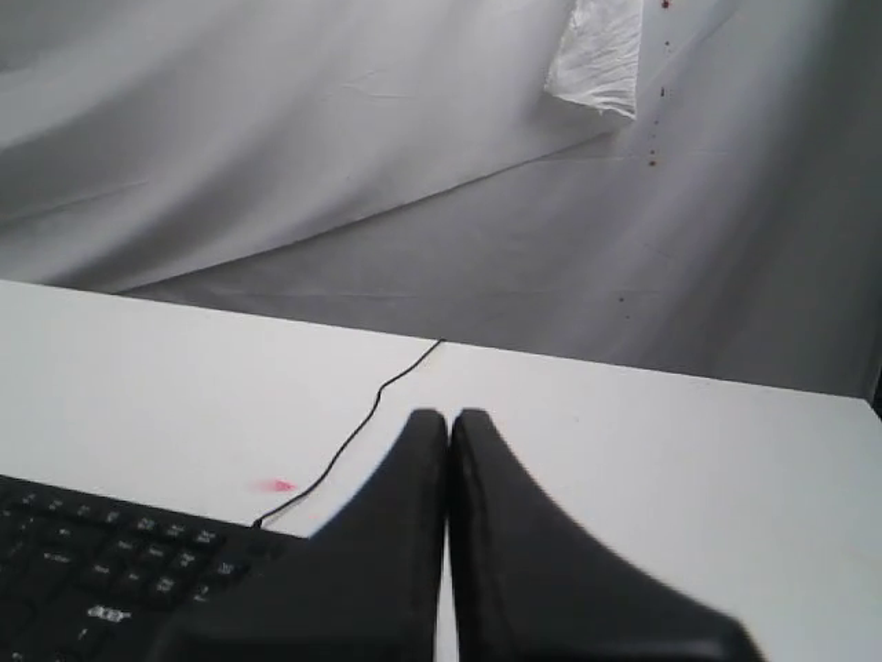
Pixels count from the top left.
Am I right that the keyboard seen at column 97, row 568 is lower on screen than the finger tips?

Yes.

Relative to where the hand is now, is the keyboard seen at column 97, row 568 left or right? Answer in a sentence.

In this image, the keyboard seen at column 97, row 568 sits on the gripper's left.

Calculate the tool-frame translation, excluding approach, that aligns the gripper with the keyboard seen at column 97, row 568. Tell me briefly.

Shift 17.4 cm left and 17.5 cm down.

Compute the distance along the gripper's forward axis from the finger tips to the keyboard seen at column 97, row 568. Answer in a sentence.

The keyboard seen at column 97, row 568 lies ahead of the gripper tips, along the gripper axis, by 18.2 cm.

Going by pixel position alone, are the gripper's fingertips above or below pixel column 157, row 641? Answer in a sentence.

The gripper's fingertips appear above pixel column 157, row 641 in the frame.

